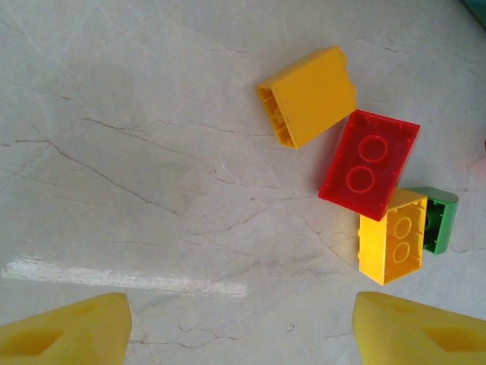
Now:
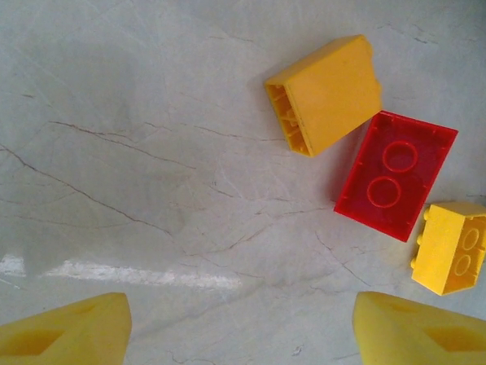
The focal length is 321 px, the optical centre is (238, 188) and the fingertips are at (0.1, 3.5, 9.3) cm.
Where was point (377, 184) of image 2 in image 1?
[354, 173]
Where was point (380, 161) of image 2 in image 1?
[357, 153]
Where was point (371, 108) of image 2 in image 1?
[347, 108]
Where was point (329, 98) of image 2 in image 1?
[309, 99]
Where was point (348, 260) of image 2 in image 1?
[335, 244]
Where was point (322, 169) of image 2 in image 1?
[308, 160]
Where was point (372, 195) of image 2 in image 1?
[351, 182]
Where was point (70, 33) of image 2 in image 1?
[99, 49]
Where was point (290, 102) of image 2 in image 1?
[276, 103]
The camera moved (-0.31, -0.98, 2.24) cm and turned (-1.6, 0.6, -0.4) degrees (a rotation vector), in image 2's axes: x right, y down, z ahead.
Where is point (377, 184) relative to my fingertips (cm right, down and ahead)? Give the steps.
In image 1: (354, 173)
Lens distortion: small
Corrected for the turn = (354, 173) rotated by (1.6, -0.6, 0.4) degrees = (351, 165)
Parallax in x = 351 - 377 = -26 px
Pixels from centre = 351 - 238 = 113 px
Depth = (focal length * move right - pixels from centre * move ahead) / parallax = (321 * (-0.31) - 113 * 2.24) / (-26) = (-99.51 - 253.12) / (-26) = -352.63 / (-26) = 13.6 cm
Right of the camera = (x - centre x) * depth / focal length = (377 - 238) * 13.6 / 321 = 5.9 cm
Down from the camera = (y - centre y) * depth / focal length = (184 - 188) * 13.6 / 321 = -0.2 cm
From the fingertips = (right, down, depth) - fingertips = (5.9, -0.2, 13.6) - (0.1, 3.5, 9.3) = (5.8, -3.7, 4.3) cm
Between the fingers? no
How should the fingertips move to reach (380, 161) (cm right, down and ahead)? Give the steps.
In image 1: (357, 153)
Lens distortion: small
Corrected for the turn = (357, 153) rotated by (1.6, -0.6, 0.4) degrees = (354, 145)
Parallax in x = 354 - 380 = -26 px
Pixels from centre = 354 - 238 = 116 px
Depth = (focal length * move right - pixels from centre * move ahead) / parallax = (321 * (-0.31) - 116 * 2.24) / (-26) = (-99.51 - 259.84) / (-26) = -359.35 / (-26) = 13.8 cm
Right of the camera = (x - centre x) * depth / focal length = (380 - 238) * 13.8 / 321 = 6.1 cm
Down from the camera = (y - centre y) * depth / focal length = (161 - 188) * 13.8 / 321 = -1.2 cm
From the fingertips = (right, down, depth) - fingertips = (6.1, -1.2, 13.8) - (0.1, 3.5, 9.3) = (6.0, -4.7, 4.5) cm
Between the fingers? no
